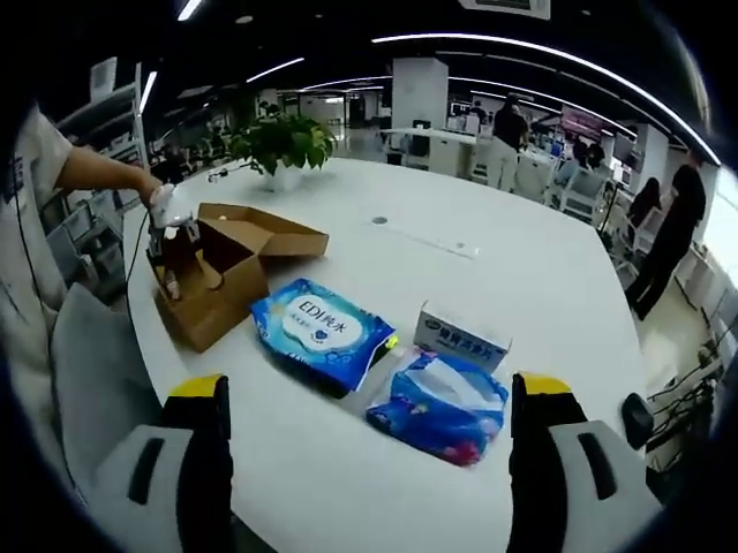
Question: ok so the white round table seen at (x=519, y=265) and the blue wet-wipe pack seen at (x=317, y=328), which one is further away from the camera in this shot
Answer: white round table

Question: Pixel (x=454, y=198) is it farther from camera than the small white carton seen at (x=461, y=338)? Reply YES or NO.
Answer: YES.

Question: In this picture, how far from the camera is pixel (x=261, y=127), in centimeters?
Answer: 62.1

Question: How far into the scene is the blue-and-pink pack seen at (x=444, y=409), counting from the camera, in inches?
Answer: 7.2

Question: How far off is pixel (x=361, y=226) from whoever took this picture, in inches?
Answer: 22.8

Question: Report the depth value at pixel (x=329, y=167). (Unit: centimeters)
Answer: 108.9

